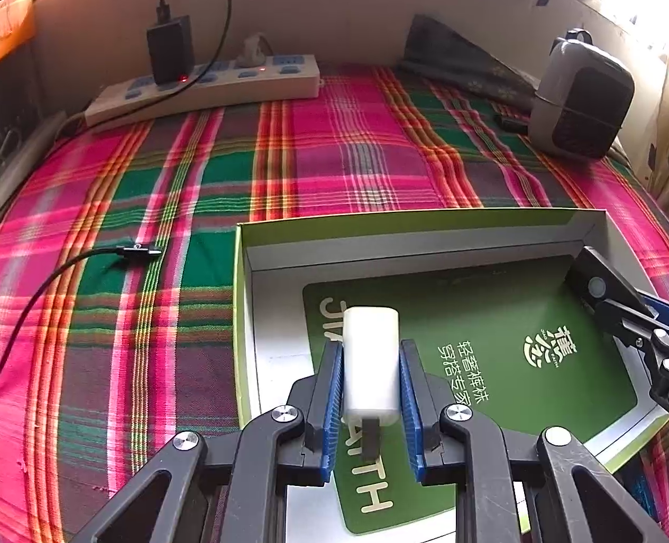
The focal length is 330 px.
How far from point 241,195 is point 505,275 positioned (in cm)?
17.1

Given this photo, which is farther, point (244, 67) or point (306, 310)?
point (244, 67)

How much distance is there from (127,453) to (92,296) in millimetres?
92

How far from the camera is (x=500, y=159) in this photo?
25.7cm

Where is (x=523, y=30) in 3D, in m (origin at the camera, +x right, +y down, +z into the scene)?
(0.258, -0.345, 0.309)

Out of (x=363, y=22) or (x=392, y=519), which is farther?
(x=363, y=22)

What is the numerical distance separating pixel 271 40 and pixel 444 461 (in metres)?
0.43

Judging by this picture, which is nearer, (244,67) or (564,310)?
(564,310)

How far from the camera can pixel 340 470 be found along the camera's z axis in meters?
0.11

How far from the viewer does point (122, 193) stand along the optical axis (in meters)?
0.20

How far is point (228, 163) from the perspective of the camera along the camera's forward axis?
220 millimetres

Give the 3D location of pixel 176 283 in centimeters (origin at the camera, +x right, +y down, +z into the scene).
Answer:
(-8.5, 0.7, 16.1)

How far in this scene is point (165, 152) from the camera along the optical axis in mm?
233

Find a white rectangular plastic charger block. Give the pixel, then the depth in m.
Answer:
[370,366], 0.103 m

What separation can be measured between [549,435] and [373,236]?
119 mm

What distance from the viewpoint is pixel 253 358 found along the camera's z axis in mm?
135

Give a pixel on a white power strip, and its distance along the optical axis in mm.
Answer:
(209, 90), 263 mm

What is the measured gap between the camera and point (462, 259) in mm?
175

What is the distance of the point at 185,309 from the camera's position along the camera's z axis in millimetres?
153

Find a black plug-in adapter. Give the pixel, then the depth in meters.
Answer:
(171,49), 0.235 meters
